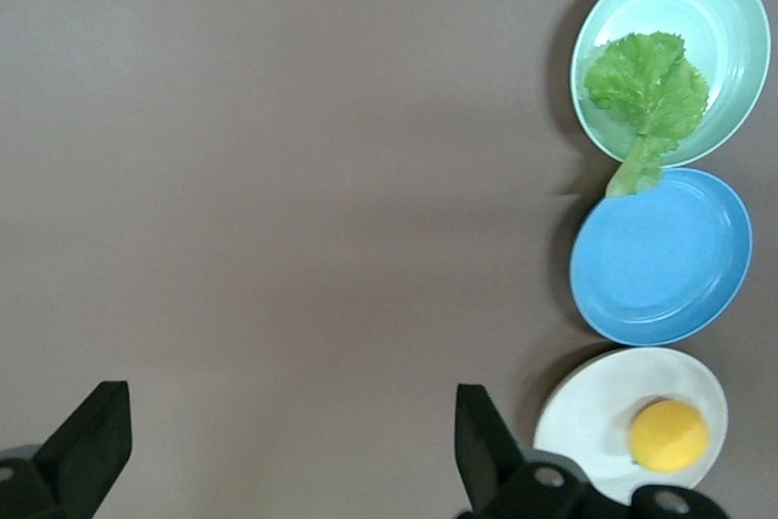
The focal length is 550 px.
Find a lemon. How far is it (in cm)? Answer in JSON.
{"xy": [669, 435], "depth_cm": 60.1}
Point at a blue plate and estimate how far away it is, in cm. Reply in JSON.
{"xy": [660, 258], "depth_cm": 59.2}
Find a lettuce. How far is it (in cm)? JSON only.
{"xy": [645, 87], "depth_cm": 53.3}
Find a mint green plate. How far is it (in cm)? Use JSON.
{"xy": [727, 3], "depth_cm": 52.1}
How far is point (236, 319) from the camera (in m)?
0.583
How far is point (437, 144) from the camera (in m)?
0.552
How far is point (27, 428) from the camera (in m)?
0.598
